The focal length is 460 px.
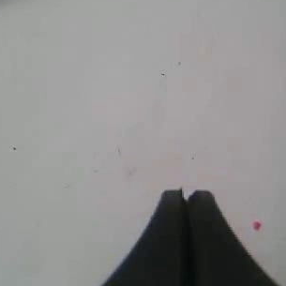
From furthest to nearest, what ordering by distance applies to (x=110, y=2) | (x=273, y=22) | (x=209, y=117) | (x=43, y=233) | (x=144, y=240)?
(x=110, y=2), (x=273, y=22), (x=209, y=117), (x=43, y=233), (x=144, y=240)

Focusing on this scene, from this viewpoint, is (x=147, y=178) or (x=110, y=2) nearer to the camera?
(x=147, y=178)

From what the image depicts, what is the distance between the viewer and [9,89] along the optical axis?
327 millimetres

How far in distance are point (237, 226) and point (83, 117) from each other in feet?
0.401

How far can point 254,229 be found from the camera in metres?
0.239

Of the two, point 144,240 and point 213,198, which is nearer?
point 144,240

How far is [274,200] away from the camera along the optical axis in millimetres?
248

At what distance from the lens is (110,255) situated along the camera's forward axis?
0.242m

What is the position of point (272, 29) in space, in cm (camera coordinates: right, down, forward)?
(9.7, -8.5, 33.3)

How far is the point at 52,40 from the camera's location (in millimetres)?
355

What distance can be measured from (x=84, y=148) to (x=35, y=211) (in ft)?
0.153

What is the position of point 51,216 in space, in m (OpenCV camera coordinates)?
(-0.049, 0.039, 0.261)

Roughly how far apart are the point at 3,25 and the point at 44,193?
170 mm

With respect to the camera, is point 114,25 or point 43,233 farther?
point 114,25

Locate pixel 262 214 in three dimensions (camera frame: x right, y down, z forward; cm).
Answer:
(6.3, 3.7, 24.3)

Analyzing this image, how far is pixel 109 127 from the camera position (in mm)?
294

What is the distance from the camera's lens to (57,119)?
0.304m

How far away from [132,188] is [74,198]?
0.033 metres

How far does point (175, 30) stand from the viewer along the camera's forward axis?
0.346m

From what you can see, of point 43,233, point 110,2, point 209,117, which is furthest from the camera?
point 110,2

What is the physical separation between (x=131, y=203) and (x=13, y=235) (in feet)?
0.207

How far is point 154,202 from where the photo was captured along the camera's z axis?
0.257 m

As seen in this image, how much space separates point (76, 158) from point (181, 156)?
0.207 ft
